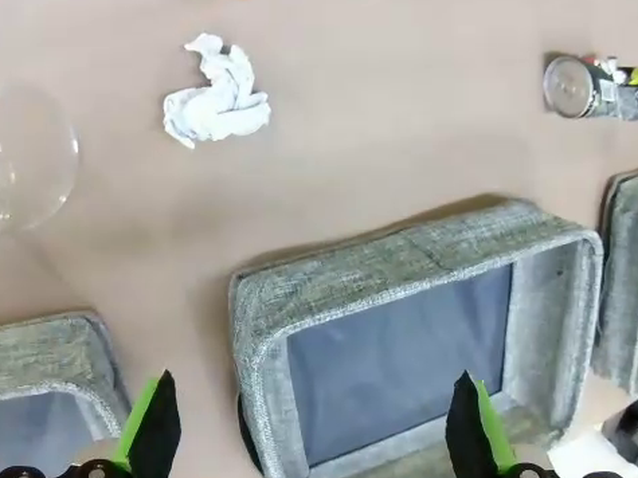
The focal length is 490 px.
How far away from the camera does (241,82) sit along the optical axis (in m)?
0.317

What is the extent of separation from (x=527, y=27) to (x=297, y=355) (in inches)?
13.45

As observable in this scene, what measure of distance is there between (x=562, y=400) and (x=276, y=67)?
389 millimetres

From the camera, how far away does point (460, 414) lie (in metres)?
0.131

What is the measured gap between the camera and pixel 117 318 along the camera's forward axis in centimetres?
29.9

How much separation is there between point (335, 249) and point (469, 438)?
0.253 m

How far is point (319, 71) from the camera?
1.129 feet

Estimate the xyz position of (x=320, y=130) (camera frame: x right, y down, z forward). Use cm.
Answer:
(0.2, -7.9, 35.2)

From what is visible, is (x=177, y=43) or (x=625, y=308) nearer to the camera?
(x=177, y=43)

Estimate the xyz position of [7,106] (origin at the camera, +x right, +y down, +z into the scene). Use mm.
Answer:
(-185, -84, 245)

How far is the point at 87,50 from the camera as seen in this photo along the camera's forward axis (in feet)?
0.866

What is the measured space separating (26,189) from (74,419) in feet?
0.520

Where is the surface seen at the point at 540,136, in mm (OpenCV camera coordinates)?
(213, -100, 430)

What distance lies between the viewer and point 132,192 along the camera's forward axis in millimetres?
293

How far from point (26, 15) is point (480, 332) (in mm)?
437

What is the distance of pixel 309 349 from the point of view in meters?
0.366

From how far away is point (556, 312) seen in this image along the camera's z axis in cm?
39.4

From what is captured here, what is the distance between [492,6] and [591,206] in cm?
23.9

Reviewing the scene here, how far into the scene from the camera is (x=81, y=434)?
29.2 cm

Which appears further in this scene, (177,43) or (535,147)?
(535,147)

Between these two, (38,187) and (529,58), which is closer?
(38,187)
